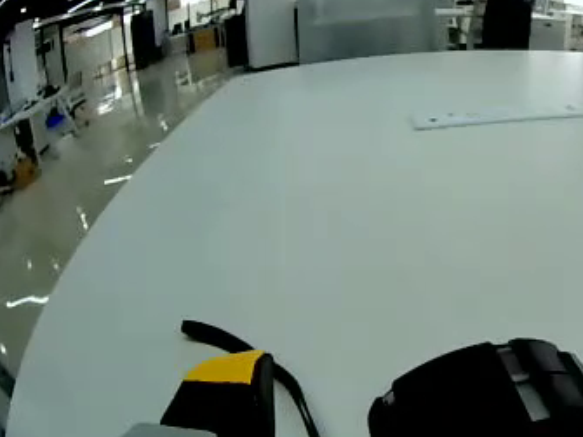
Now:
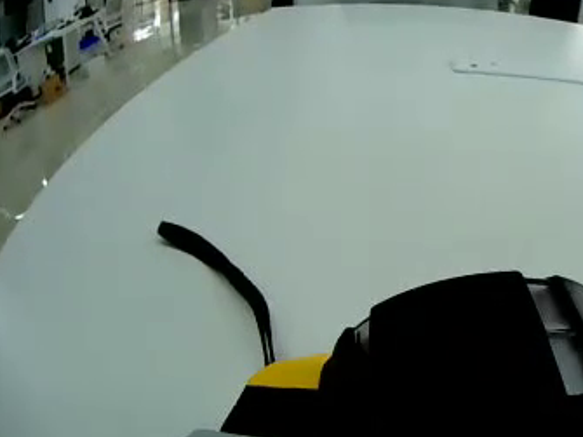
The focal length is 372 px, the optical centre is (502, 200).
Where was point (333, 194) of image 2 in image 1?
[332, 270]
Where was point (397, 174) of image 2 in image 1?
[386, 242]
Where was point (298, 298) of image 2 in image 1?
[323, 371]
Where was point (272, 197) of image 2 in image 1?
[277, 281]
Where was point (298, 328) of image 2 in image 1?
[330, 397]
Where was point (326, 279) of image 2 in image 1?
[344, 350]
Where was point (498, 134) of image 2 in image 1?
[470, 185]
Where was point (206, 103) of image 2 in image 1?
[190, 190]
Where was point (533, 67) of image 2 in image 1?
[492, 105]
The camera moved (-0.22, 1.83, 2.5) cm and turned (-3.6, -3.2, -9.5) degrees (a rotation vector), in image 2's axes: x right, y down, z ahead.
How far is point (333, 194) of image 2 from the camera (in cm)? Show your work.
Same point in image 1: (332, 270)
Lens distortion: too large to triangulate
Estimated depth ≈ 21.9 cm
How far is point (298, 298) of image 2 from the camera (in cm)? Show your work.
Same point in image 1: (323, 371)
Lens distortion: too large to triangulate
Estimated depth ≈ 15.4 cm
